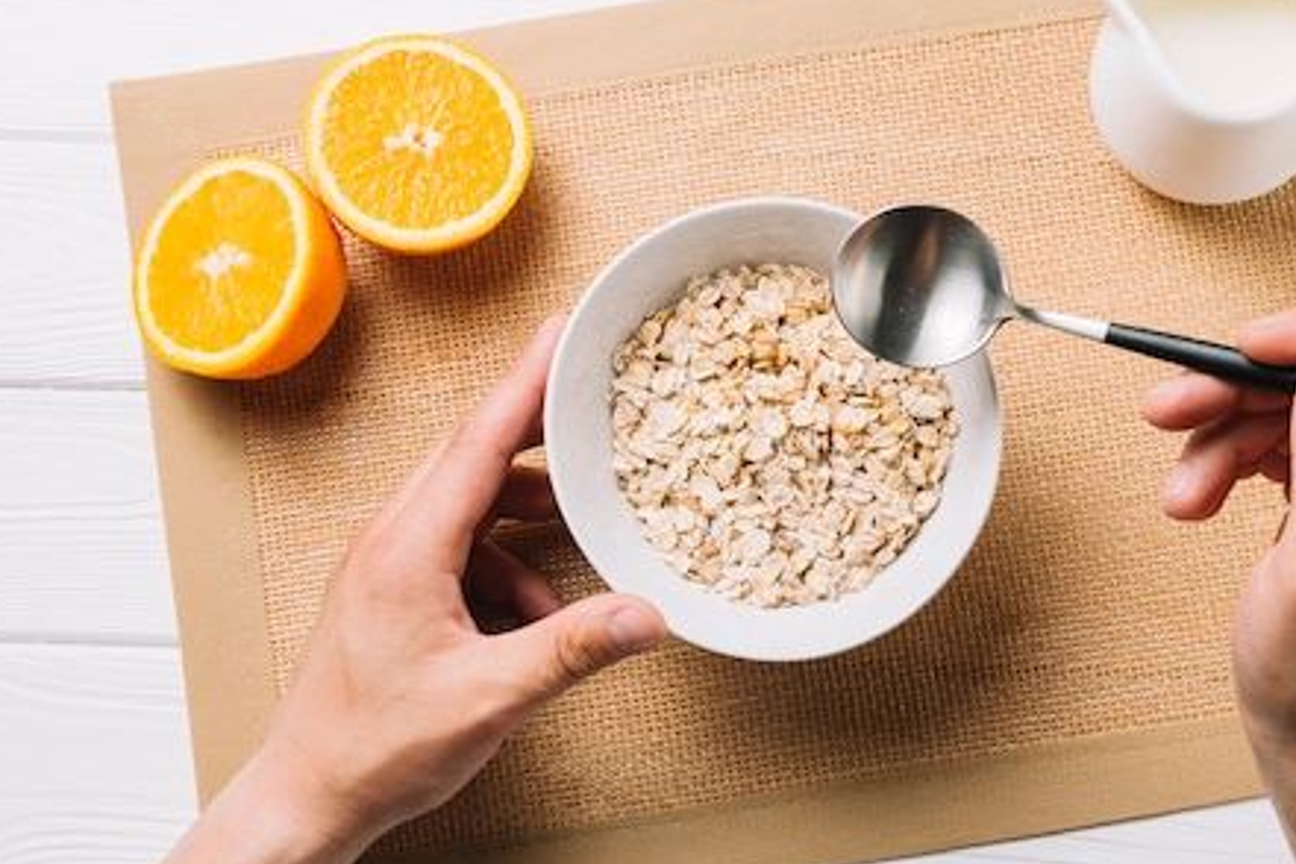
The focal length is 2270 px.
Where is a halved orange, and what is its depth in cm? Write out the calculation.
Pixel: (415, 142)
Opposite edges: (307, 107), (524, 180)
Size in the image = √((524 − 307)² + (180 − 107)²) = 229 px
Real size ≈ 7.5 cm
Distance = focal length × real size / size in the image = 2270 × 7.5 / 229 = 74.3 cm
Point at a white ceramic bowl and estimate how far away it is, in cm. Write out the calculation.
Pixel: (612, 512)
Opposite edges: (606, 271), (888, 630)
Size in the image = √((888 − 606)² + (630 − 271)²) = 457 px
Real size ≈ 14.1 cm
Distance = focal length × real size / size in the image = 2270 × 14.1 / 457 = 70.0 cm
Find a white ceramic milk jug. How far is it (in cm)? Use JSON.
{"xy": [1229, 77], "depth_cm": 72.1}
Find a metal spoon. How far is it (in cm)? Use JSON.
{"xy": [968, 301], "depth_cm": 70.7}
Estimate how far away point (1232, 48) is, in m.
0.721
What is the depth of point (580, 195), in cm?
76.7
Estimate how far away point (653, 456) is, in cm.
71.4
